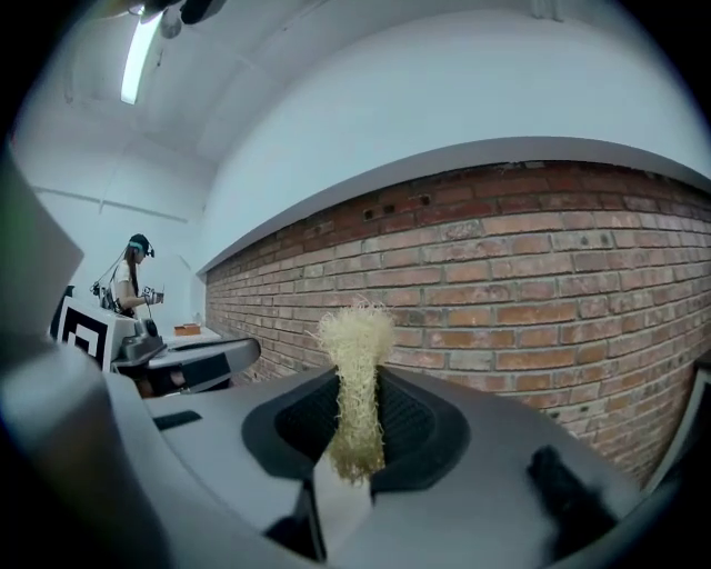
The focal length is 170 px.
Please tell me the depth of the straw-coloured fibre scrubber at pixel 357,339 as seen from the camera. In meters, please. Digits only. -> 0.098
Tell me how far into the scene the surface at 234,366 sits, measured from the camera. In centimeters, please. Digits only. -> 12.2
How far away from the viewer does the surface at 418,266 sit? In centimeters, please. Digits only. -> 47.6
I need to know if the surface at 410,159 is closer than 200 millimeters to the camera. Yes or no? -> no
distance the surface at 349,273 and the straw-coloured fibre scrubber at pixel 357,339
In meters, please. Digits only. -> 0.504
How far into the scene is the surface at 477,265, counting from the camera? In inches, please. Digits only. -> 15.4
